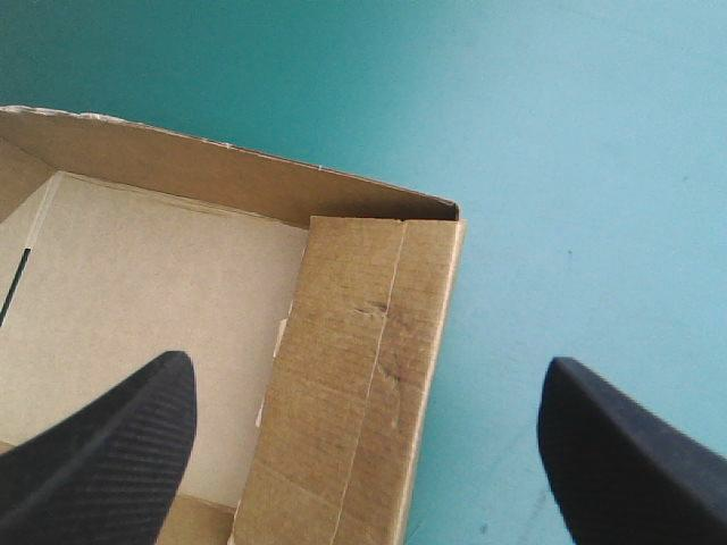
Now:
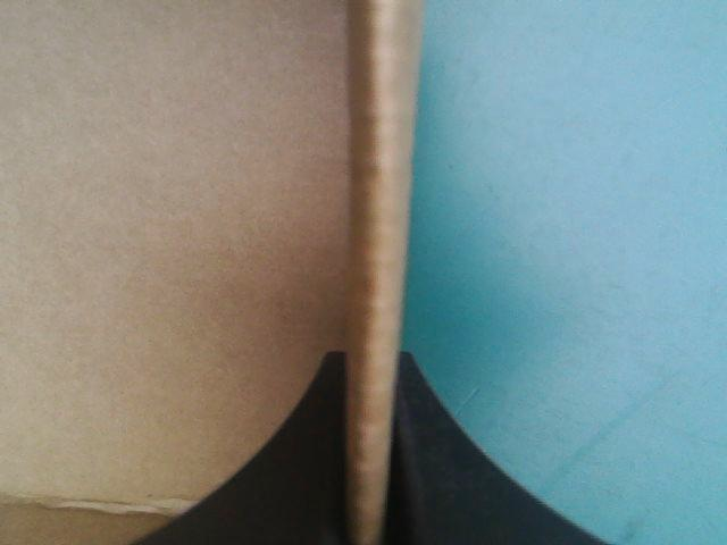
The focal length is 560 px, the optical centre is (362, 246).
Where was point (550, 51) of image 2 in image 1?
[478, 214]
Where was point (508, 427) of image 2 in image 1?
[470, 432]
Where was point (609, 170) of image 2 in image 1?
[515, 276]
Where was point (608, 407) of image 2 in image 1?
[528, 416]
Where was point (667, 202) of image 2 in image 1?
[547, 293]
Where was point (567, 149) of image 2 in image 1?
[491, 265]
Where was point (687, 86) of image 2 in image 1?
[550, 232]
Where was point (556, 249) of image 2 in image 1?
[490, 321]
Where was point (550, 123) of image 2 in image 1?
[481, 251]
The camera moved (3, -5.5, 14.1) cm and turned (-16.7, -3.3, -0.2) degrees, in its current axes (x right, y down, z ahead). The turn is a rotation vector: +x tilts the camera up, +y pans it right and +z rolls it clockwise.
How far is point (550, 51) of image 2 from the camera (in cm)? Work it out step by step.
In image 1: (478, 214)
Lens distortion: small
Without the rotation = (478, 214) rotated by (16.7, 3.3, 0.2) degrees = (521, 41)
Shift in x = 521 - 550 = -29 px
Pixels from centre = 521 - 362 = 159 px
Depth = (focal length * move right - pixels from centre * move ahead) / shift = (560 * 3 - 159 * 14.1) / (-29) = (1680 - 2241.9) / (-29) = -561.9 / (-29) = 19.4 cm
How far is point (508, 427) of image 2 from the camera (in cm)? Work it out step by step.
In image 1: (470, 432)
Lens distortion: small
Without the rotation = (470, 432) rotated by (16.7, 3.3, 0.2) degrees = (497, 264)
Shift in y = 264 - 427 = -163 px
Pixels from centre = 264 - 246 = 18 px
Depth = (focal length * move down - pixels from centre * move ahead) / shift = (560 * (-5.5) - 18 * 14.1) / (-163) = (-3080 - 253.8) / (-163) = -3333.8 / (-163) = 20.5 cm
